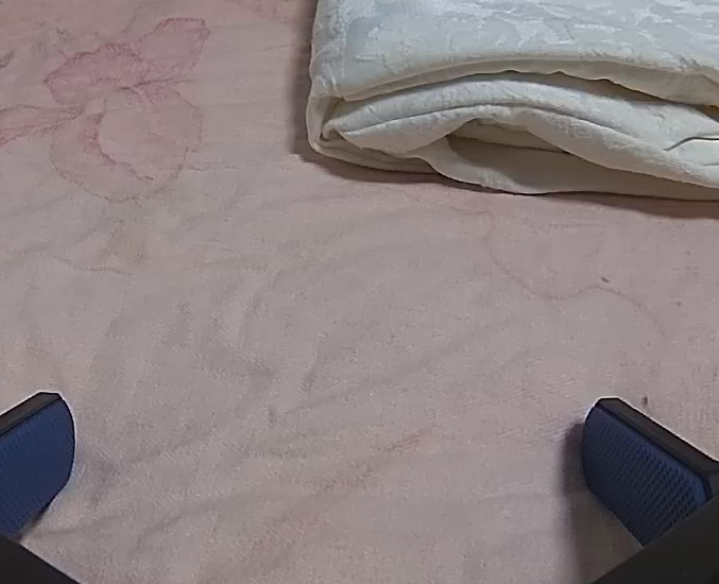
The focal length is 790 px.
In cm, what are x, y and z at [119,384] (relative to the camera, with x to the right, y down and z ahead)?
(-5.2, 2.1, 16.6)

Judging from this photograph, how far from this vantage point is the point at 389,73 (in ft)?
0.650

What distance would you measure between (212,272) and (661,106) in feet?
0.413

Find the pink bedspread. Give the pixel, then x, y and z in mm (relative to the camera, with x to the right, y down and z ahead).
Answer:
[135,273], at (-56, -4, 193)

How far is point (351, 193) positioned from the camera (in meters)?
0.216

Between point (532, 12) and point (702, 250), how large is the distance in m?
0.078

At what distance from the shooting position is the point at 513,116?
19.7 cm

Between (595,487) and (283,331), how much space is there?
0.258 feet

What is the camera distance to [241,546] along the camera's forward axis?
0.139 meters

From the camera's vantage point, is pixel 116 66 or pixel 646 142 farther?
pixel 116 66

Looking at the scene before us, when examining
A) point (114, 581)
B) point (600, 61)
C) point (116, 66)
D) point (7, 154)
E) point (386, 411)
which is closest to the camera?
point (114, 581)

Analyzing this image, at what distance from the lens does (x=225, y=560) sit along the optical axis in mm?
136

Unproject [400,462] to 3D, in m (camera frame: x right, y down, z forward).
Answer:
(0.008, 0.034, 0.155)

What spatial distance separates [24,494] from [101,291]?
77 mm

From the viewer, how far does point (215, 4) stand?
0.304 meters

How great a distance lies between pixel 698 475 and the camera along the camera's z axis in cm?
10.2

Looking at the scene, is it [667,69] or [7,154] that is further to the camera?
[7,154]

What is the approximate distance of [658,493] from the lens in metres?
0.112
